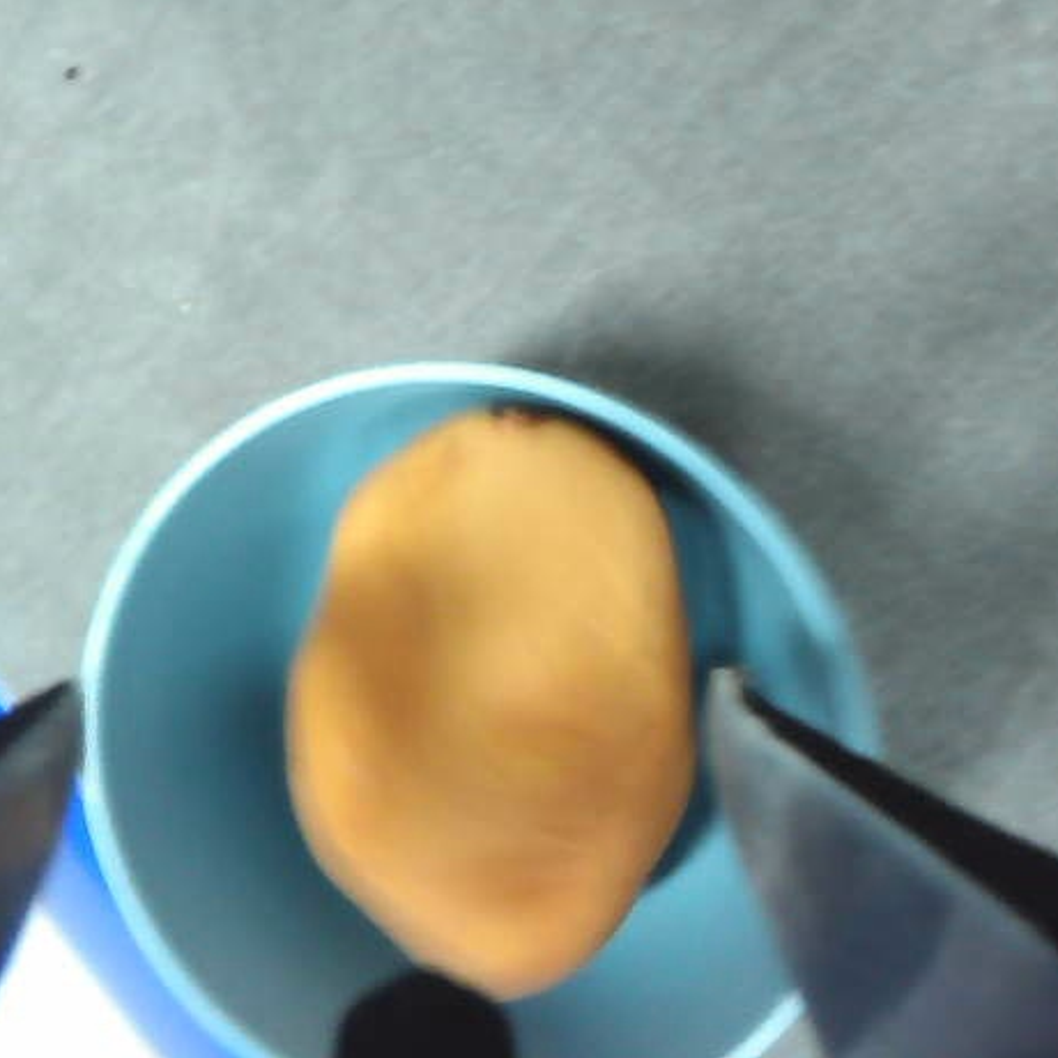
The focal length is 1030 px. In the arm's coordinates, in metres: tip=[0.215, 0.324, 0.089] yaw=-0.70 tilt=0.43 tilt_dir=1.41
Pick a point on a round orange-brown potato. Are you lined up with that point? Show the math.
Round orange-brown potato: at (493, 737)
Spot straight below the gripper: (446, 673)
Error right in the picture ≈ 0.007 m
Error up in the picture ≈ -0.008 m
Picture right, in the arm's axes = (cos(yaw), sin(yaw)) = (cos(-0.70), sin(-0.70)) = (0.765, -0.644)
Picture up, in the arm's axes = (-sin(yaw), cos(yaw)) = (0.644, 0.765)
Move = error right · picture right + error up · picture up = 0.007 · (0.765, -0.644) + (-0.008) · (0.644, 0.765) = (0.000, -0.011) m
Goal = tip + move = (0.215, 0.324) + (0.000, -0.011) = (0.215, 0.313) m
Distance to move = √(0.000² + (-0.011)²) = 0.011 m
Lined up (within 0.02 m)? 0.011 < 0.02, so yes
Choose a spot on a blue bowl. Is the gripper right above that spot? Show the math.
Blue bowl: at (226, 900)
Spot straight below the gripper: (446, 673)
Error right in the picture ≈ -0.043 m
Error up in the picture ≈ -0.045 m
Picture right, in the arm's axes = (cos(yaw), sin(yaw)) = (cos(-0.70), sin(-0.70)) = (0.765, -0.644)
Picture up, in the arm's axes = (-sin(yaw), cos(yaw)) = (0.644, 0.765)
Move = error right · picture right + error up · picture up = -0.043 · (0.765, -0.644) + (-0.045) · (0.644, 0.765) = (-0.062, -0.007) m
Goal = tip + move = (0.215, 0.324) + (-0.062, -0.007) = (0.153, 0.317) m
Distance to move = √((-0.062)² + (-0.007)²) = 0.062 m
Lined up (within 0.02 m)? 0.062 ≥ 0.02, so no
